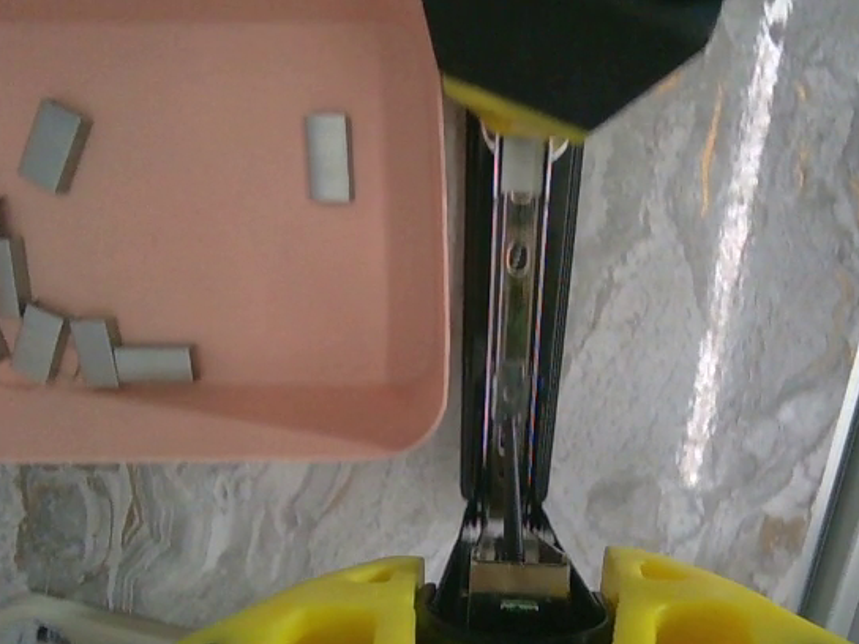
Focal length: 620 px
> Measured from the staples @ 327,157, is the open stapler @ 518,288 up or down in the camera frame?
down
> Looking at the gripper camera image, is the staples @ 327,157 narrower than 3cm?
yep
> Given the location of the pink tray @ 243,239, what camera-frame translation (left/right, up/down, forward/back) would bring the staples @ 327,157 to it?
3.0cm left / 2.4cm down / 1.0cm forward
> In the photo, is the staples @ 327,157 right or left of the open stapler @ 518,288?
left
